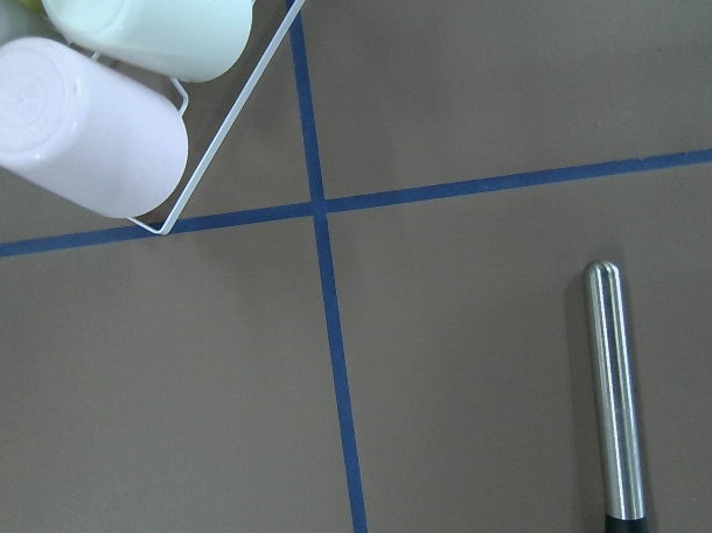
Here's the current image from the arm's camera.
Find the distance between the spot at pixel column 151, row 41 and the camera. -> 0.254 m.
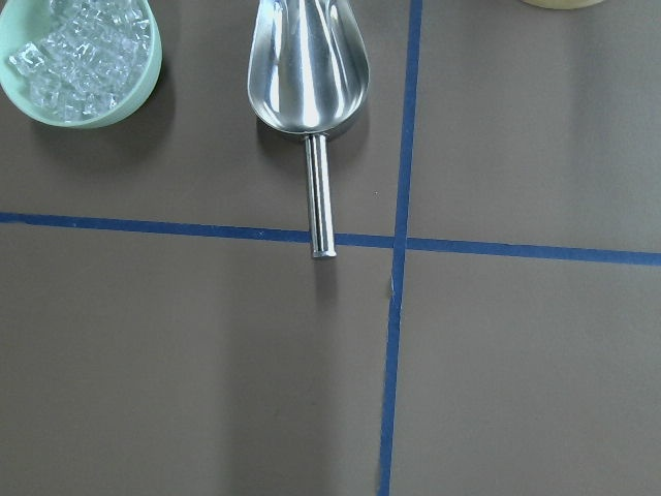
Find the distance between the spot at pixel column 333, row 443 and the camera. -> 0.395 m.
